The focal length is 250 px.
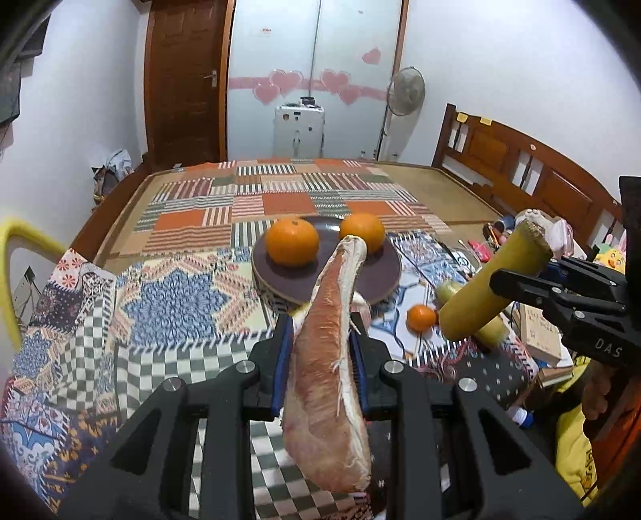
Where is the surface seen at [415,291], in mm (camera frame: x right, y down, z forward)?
(126, 46, 312)

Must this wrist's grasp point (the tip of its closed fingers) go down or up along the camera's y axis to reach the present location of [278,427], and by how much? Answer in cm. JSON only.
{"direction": "down", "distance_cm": 10.5}

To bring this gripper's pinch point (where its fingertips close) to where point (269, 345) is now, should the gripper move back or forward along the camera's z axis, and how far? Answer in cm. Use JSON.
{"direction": "back", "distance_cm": 3.9}

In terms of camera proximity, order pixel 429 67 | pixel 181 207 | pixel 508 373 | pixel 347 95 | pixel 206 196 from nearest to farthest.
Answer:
1. pixel 508 373
2. pixel 181 207
3. pixel 206 196
4. pixel 429 67
5. pixel 347 95

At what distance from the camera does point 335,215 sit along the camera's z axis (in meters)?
0.83

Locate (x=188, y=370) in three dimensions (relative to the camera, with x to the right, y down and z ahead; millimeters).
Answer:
(-128, 108, 194)

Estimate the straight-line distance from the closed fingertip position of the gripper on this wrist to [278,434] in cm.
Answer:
11.8

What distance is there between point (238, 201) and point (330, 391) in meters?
0.87

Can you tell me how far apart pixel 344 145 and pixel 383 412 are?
233.0cm

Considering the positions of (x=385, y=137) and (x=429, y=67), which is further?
(x=385, y=137)

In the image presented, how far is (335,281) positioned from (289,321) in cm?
2.8

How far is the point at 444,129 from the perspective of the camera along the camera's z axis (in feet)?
4.65

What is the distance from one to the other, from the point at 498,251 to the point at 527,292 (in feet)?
0.13

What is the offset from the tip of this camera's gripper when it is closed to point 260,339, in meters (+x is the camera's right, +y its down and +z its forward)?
(-0.062, 0.049, 0.106)

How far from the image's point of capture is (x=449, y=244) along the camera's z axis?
0.78 m

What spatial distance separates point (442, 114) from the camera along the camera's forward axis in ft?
4.72

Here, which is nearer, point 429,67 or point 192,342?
point 192,342

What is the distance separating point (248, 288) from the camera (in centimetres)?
29.2

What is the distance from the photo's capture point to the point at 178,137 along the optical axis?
2.07 m

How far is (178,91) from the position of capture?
5.748ft

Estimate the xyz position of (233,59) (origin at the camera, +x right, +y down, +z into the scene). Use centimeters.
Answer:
(-69.0, -156.6, 137.8)

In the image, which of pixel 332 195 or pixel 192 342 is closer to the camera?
pixel 192 342

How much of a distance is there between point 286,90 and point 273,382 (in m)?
2.16

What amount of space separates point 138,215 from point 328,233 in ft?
2.58

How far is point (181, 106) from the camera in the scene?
6.132 ft

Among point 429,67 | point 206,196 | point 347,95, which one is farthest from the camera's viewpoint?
point 347,95

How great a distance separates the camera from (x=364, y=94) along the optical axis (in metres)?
1.84
